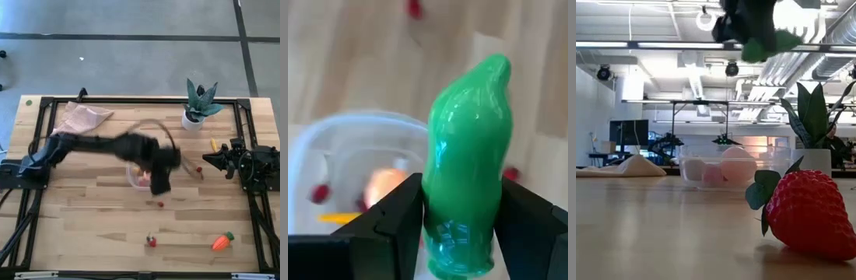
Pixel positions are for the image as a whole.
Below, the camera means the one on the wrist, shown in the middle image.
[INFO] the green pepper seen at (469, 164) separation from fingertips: 3 cm
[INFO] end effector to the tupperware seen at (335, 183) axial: 15 cm
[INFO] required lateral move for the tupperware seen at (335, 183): Left
